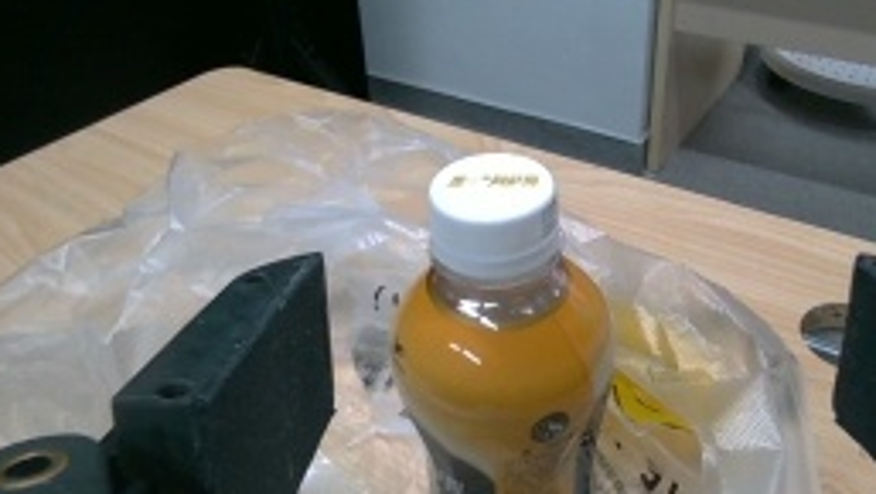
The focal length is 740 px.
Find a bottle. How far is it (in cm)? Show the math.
Pixel: (502, 321)
Edge pixels: (400, 385), (608, 332)
Size in the image = sqrt((608 - 400)**2 + (385 - 332)**2) = 215 px
True size ~ 5.4 cm
Depth = focal length * true size / size in the image = 740 * 5.4 / 215 = 18.6 cm
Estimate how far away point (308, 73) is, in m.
1.544
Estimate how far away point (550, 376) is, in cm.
17.7
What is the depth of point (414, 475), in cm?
30.5
